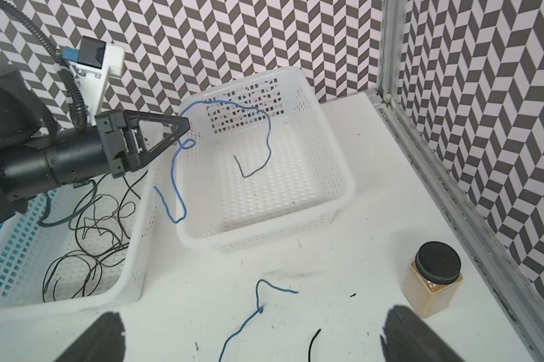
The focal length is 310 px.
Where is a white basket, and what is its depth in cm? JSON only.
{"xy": [293, 197], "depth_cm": 55.2}
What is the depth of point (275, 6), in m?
0.570
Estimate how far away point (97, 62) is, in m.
0.327
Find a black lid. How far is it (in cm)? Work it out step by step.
Location: (437, 261)
Endpoints: (429, 281), (447, 245)
Size in pixels = √((447 - 429)² + (281 - 245)²) = 40 px
True size ≈ 4.6 cm
Depth = focal length × true size / size in pixels = 310 × 4.6 / 40 = 35.6 cm
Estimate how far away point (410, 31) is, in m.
0.565
